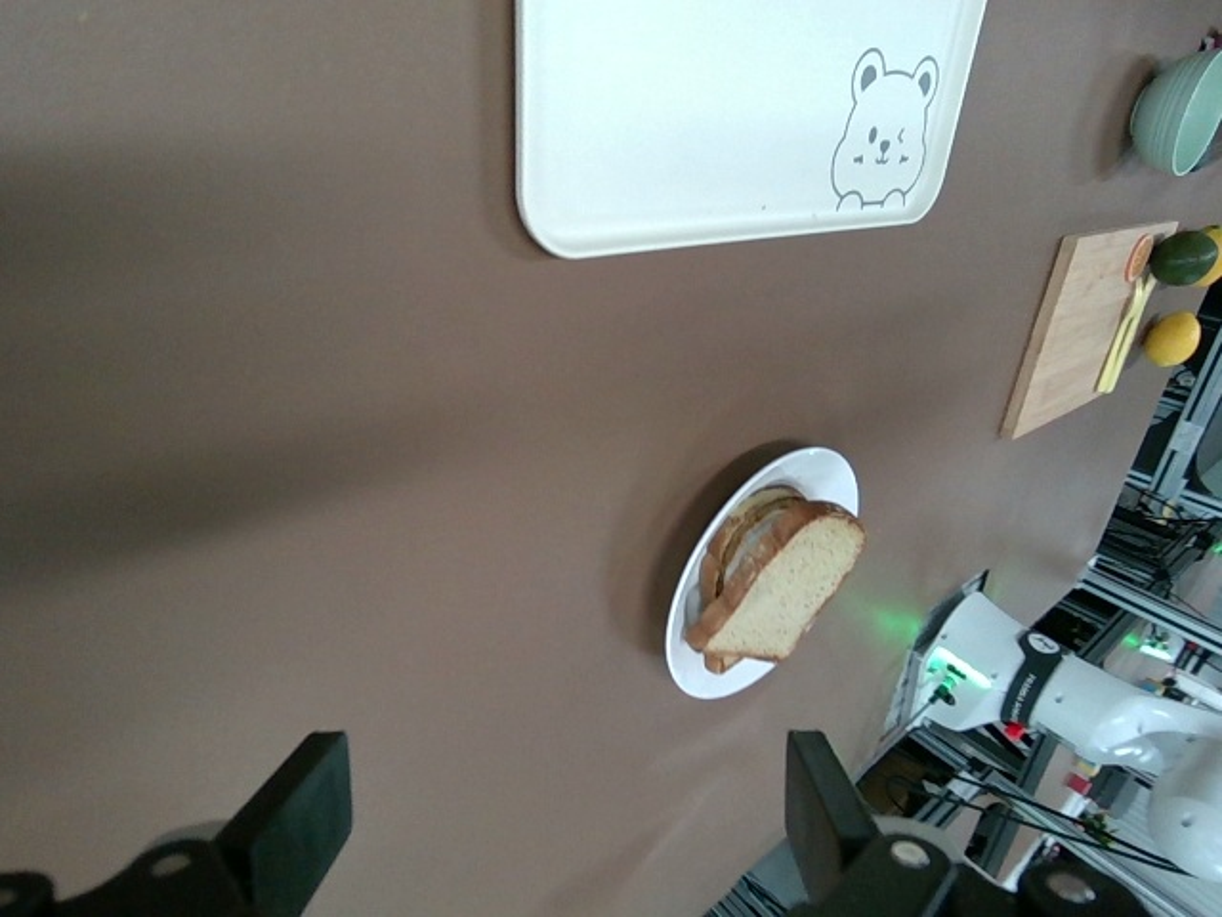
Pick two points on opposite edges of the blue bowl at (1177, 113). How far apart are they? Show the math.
Real size ~ 10.9 cm
Opposite edges: (1176, 62), (1176, 174)
Size in pixels = 174 - 62 = 112 px
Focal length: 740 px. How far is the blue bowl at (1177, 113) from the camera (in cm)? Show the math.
Distance from the camera = focal length * real size / size in pixels = 740 * 10.9 / 112 = 72.0 cm
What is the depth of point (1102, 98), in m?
0.715
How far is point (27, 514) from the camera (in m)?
0.275
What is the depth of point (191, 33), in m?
0.253
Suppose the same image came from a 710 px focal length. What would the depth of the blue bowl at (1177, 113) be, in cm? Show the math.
Distance from the camera = focal length * real size / size in pixels = 710 * 10.9 / 112 = 69.1 cm
